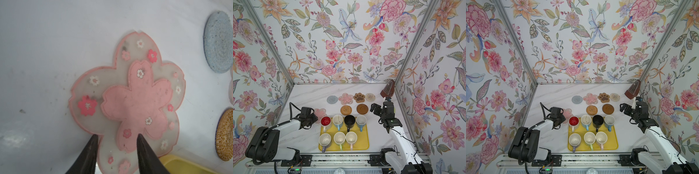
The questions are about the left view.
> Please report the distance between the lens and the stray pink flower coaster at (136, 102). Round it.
The stray pink flower coaster at (136, 102) sits about 11 centimeters away.
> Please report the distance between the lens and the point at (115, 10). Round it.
The point at (115, 10) sits about 10 centimeters away.
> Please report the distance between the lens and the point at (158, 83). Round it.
The point at (158, 83) sits about 13 centimeters away.
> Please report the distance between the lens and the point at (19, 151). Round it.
The point at (19, 151) sits about 8 centimeters away.
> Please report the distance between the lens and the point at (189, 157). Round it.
The point at (189, 157) sits about 17 centimeters away.
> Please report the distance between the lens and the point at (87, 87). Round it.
The point at (87, 87) sits about 9 centimeters away.
